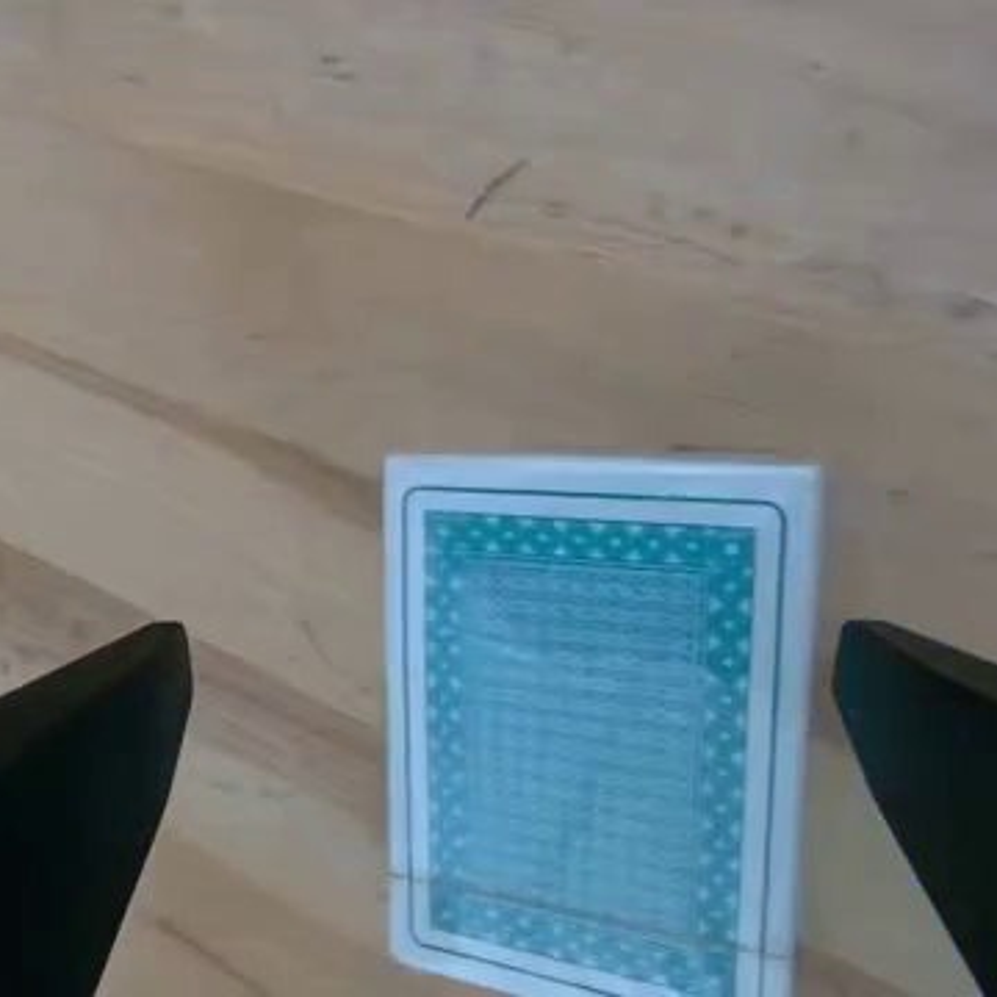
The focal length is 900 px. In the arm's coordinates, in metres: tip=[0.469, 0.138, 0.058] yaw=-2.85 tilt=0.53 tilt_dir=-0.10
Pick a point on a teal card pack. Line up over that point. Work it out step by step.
Teal card pack: at (602, 580)
Where the gripper would land: (585, 599)
Offset right in the image ≈ 0.003 m
Offset up in the image ≈ 0.002 m
Image right, in the arm's axes = (cos(yaw), sin(yaw)) = (cos(-2.85), sin(-2.85)) = (-0.958, -0.287)
Image up, in the arm's axes = (-sin(yaw), cos(yaw)) = (0.287, -0.958)
Move = offset right × image right + offset up × image up = 0.003 × (-0.958, -0.287) + 0.002 × (0.287, -0.958) = (-0.002, -0.003) m
Target = tip + move = (0.469, 0.138) + (-0.002, -0.003) = (0.467, 0.135) m
Distance to move = √((-0.002)² + (-0.003)²) = 0.004 m
Lined up to begin with (within 0.02 m)? 0.004 < 0.02, so yes
